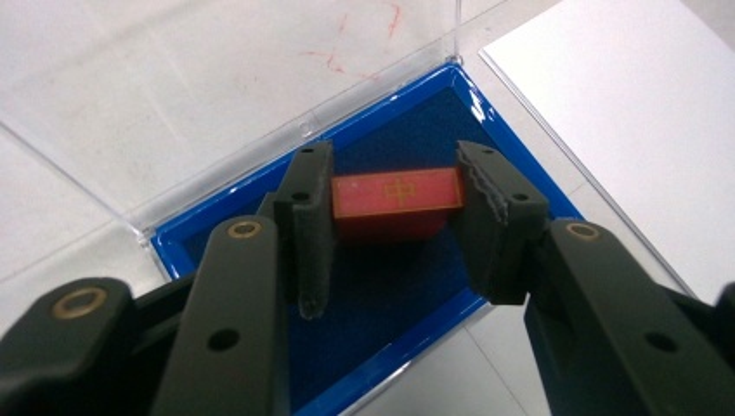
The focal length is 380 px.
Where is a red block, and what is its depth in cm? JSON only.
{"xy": [394, 205], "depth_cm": 9.3}
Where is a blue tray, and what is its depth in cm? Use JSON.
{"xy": [401, 299], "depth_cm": 12.7}
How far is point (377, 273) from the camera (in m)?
0.129
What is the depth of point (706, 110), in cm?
17.3
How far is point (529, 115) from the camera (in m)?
0.166
